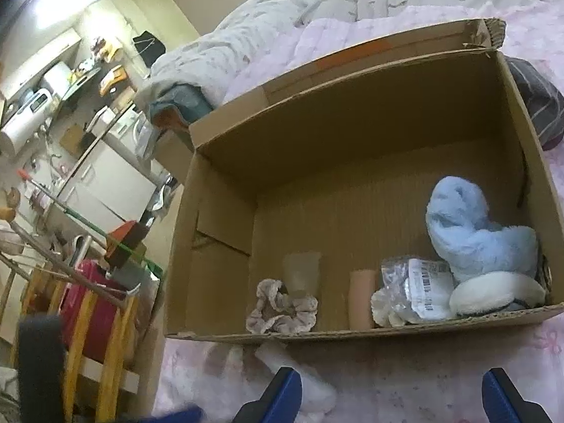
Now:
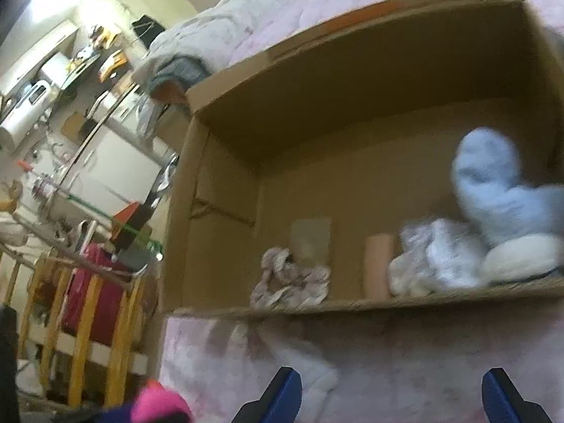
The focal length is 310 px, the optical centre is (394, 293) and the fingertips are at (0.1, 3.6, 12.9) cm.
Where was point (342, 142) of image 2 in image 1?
[332, 181]
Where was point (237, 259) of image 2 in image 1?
[234, 288]
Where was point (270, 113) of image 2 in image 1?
[266, 153]
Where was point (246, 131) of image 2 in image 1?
[244, 167]
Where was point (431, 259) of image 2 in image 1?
[406, 293]
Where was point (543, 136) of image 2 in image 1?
[514, 177]
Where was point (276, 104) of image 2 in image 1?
[271, 145]
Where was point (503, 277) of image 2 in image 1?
[466, 311]
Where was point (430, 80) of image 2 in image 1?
[412, 126]
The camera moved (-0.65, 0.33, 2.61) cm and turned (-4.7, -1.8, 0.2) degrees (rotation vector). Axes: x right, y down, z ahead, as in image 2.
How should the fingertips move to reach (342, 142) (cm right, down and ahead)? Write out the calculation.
Same point in image 1: (332, 181)
Lens distortion: too large to triangulate
Depth ≈ 26.1 cm
Right of the camera ≈ -4.8 cm
Down from the camera ≈ -14.1 cm
Offset = (right, down, depth) − fingertips = (-4.8, -14.1, 26.1) − (0.1, 3.6, 12.9) = (-4.9, -17.7, 13.2) cm
If I closed now, would that point be between the fingertips? no
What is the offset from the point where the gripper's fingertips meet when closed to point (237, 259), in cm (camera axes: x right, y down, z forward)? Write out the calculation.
Same point in image 1: (234, 288)
Lens distortion: too large to triangulate
Depth ≈ 25.9 cm
Right of the camera ≈ -14.5 cm
Down from the camera ≈ -3.1 cm
Offset = (right, down, depth) − fingertips = (-14.5, -3.1, 25.9) − (0.1, 3.6, 12.9) = (-14.6, -6.7, 13.0) cm
If I closed now, would that point be between the fingertips? no
